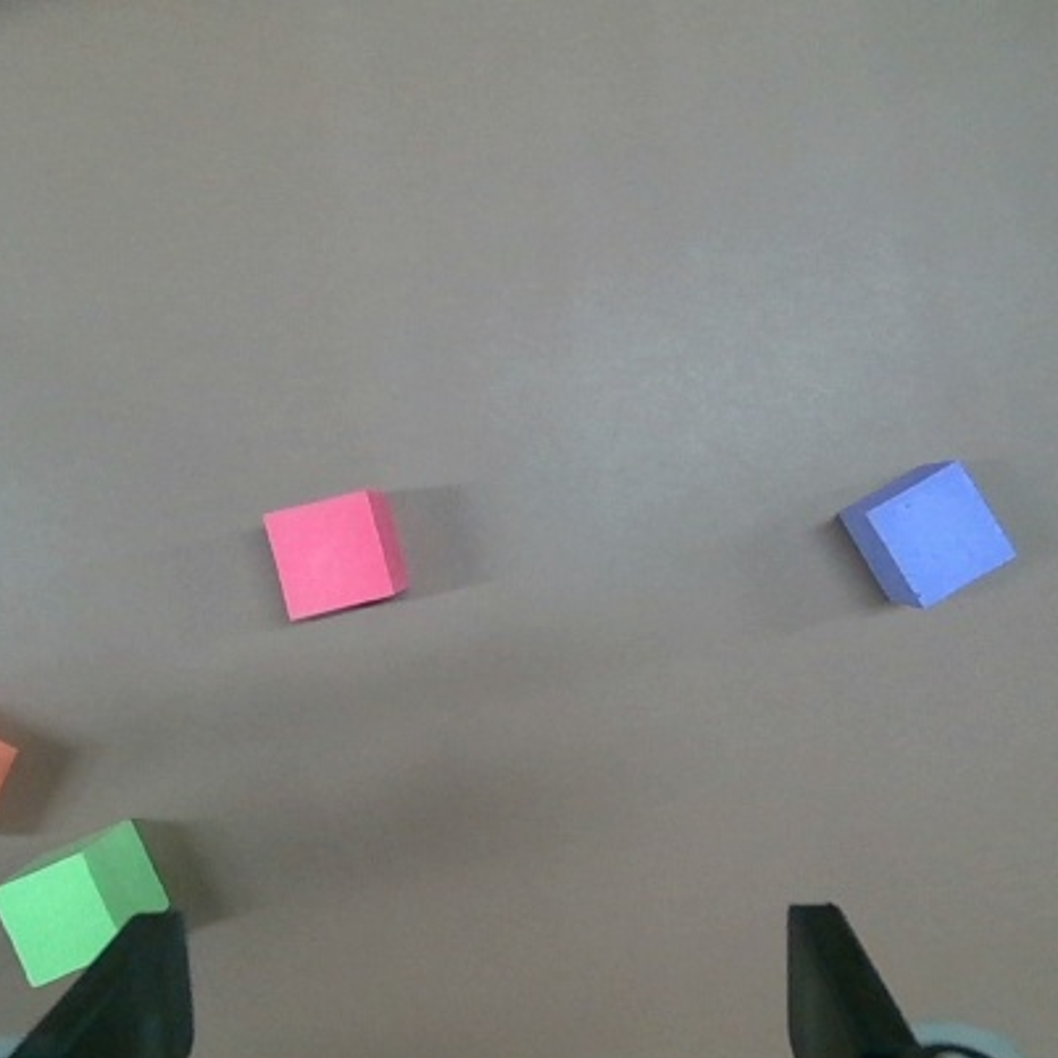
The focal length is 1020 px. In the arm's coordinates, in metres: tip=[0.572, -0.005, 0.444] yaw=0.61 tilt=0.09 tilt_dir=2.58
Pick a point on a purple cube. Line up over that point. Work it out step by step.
Purple cube: at (930, 535)
Spot straight below the gripper: (560, 626)
Error right in the image ~ 0.200 m
Error up in the image ~ 0.053 m
Image right, in the arm's axes = (cos(yaw), sin(yaw)) = (cos(0.61), sin(0.61)) = (0.820, 0.573)
Image up, in the arm's axes = (-sin(yaw), cos(yaw)) = (-0.573, 0.820)
Move = error right * image right + error up * image up = 0.200 * (0.820, 0.573) + 0.053 * (-0.573, 0.820) = (0.134, 0.158) m
Goal = tip + move = (0.572, -0.005) + (0.134, 0.158) = (0.706, 0.153) m
Length of the move = sqrt(0.134**2 + 0.158**2) = 0.207 m
Lined up before the move (within 0.02 m)? 0.207 >= 0.02, so no
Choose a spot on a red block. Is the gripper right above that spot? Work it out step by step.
Red block: at (338, 559)
Spot straight below the gripper: (560, 626)
Error right in the image ~ -0.118 m
Error up in the image ~ 0.044 m
Image right, in the arm's axes = (cos(yaw), sin(yaw)) = (cos(0.61), sin(0.61)) = (0.820, 0.573)
Image up, in the arm's axes = (-sin(yaw), cos(yaw)) = (-0.573, 0.820)
Move = error right * image right + error up * image up = -0.118 * (0.820, 0.573) + 0.044 * (-0.573, 0.820) = (-0.122, -0.032) m
Goal = tip + move = (0.572, -0.005) + (-0.122, -0.032) = (0.450, -0.037) m
Length of the move = sqrt((-0.122)**2 + (-0.032)**2) = 0.126 m
Lined up (within 0.02 m)? 0.126 >= 0.02, so no
